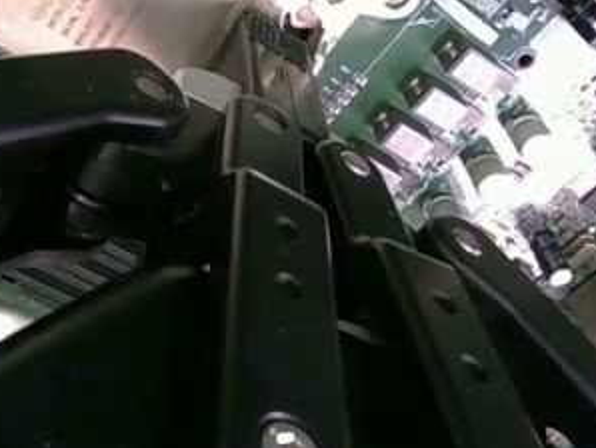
### What's the length of the vector from point (165, 125) to point (505, 327)?
(A) 30mm
(B) 54mm
(B)

### What's the length of the vector from point (207, 437) to point (491, 391)?
(A) 113mm
(B) 19mm
(C) 62mm
(D) 34mm
(D)

### What's the length of the vector from point (573, 431) to point (545, 339)?
(A) 23mm
(B) 87mm
(C) 45mm
(D) 12mm
(D)

